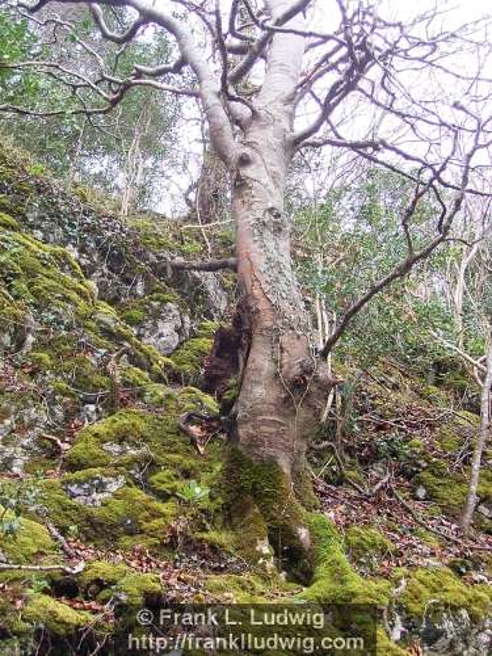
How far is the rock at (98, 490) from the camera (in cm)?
363.6
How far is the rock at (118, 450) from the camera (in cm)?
415.6
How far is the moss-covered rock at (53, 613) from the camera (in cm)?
239.6
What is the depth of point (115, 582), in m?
2.71
